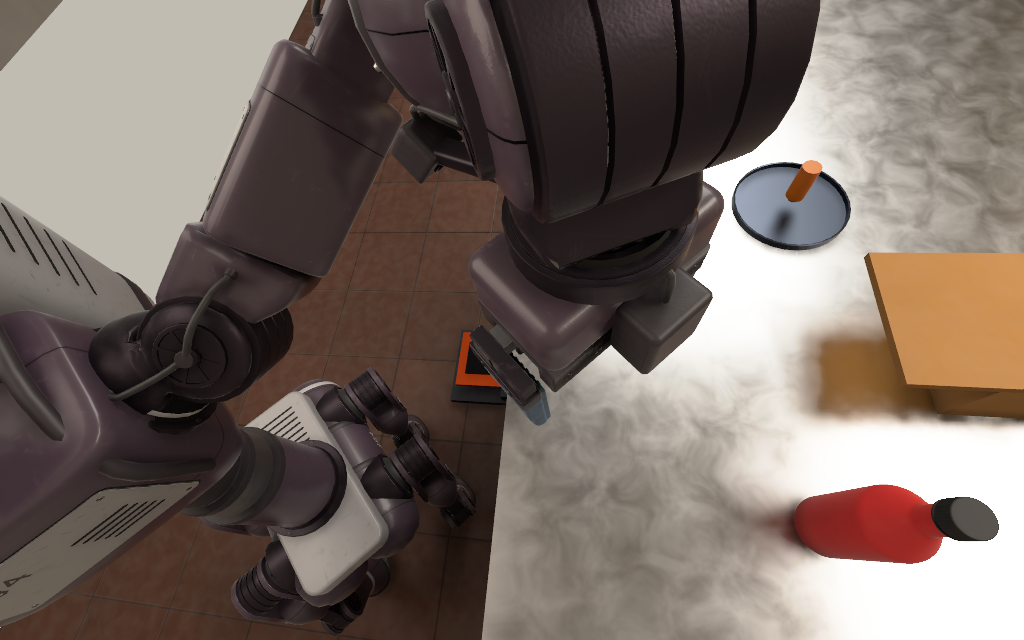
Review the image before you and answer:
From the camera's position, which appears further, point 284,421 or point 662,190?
point 284,421

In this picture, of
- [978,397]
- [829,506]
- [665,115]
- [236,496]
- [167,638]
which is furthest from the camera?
[167,638]

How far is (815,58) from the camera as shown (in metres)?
0.908

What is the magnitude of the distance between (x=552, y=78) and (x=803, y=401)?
694mm

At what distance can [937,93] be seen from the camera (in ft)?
2.714

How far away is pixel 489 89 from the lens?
0.086m

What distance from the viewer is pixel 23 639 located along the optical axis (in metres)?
1.482

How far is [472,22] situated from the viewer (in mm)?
82

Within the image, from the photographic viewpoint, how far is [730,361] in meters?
0.663

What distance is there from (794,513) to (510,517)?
0.364 meters

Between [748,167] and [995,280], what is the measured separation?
0.385 meters

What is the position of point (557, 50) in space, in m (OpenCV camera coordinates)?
(0.008, -0.046, 0.077)

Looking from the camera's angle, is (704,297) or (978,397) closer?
(704,297)

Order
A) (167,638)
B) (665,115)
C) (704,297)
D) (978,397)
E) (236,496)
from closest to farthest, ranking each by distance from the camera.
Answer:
1. (665,115)
2. (704,297)
3. (978,397)
4. (236,496)
5. (167,638)

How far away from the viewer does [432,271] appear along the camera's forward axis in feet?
6.254

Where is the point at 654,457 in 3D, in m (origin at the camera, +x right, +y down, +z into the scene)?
(0.197, 0.190, 0.619)

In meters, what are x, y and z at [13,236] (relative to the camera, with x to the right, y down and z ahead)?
(-0.482, -0.081, 0.433)

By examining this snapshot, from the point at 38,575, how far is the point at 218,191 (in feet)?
1.347

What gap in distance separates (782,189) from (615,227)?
2.624ft

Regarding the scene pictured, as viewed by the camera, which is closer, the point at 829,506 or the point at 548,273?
the point at 548,273

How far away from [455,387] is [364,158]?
131.4 centimetres

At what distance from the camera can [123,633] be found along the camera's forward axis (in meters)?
1.449

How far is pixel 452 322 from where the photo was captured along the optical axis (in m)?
1.785
